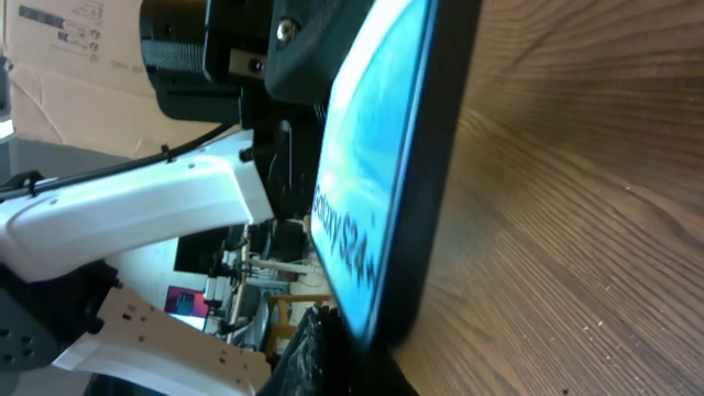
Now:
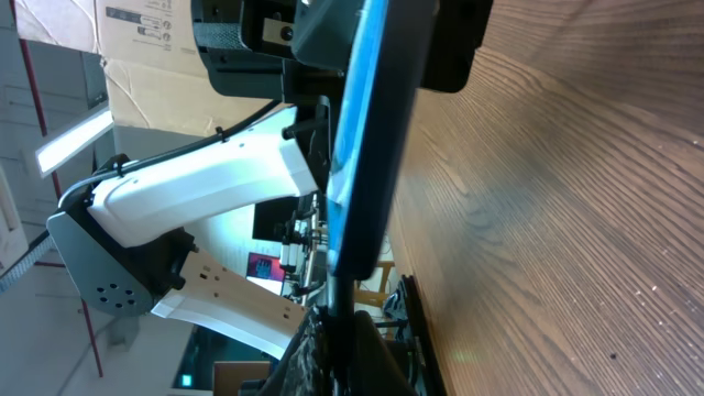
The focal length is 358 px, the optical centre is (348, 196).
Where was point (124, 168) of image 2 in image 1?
[39, 187]
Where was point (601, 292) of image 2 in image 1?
[550, 327]
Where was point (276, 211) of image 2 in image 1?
[203, 241]
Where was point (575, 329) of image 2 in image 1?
[527, 365]
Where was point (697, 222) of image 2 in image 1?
[634, 261]
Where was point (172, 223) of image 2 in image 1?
[94, 253]
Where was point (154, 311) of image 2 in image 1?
[57, 363]
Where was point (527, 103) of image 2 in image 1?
[473, 145]
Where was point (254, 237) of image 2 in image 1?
[176, 268]
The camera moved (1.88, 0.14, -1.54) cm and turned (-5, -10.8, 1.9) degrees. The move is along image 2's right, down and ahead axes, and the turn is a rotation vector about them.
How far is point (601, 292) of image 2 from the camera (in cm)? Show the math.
In image 1: (550, 327)
Lens distortion: small
Corrected for the turn = (550, 327) rotated by (5, 10.8, -1.9) degrees = (647, 299)
Disparity in x = 647 - 601 = 46 px
Pixels from centre = 647 - 348 = 299 px
Depth = (focal length * move right - pixels from centre * move ahead) / disparity = (358 * 1.88 - 299 * (-1.54)) / 46 = (673.04 - (-460.46)) / 46 = 1133.5 / 46 = 24.6 cm
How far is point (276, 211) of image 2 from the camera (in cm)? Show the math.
In image 1: (203, 241)
Lens distortion: small
Corrected for the turn = (203, 241) rotated by (5, 10.8, -1.9) degrees = (279, 211)
Disparity in x = 279 - 276 = 3 px, too small to triangulate
Estimated depth ~ 364.4 cm
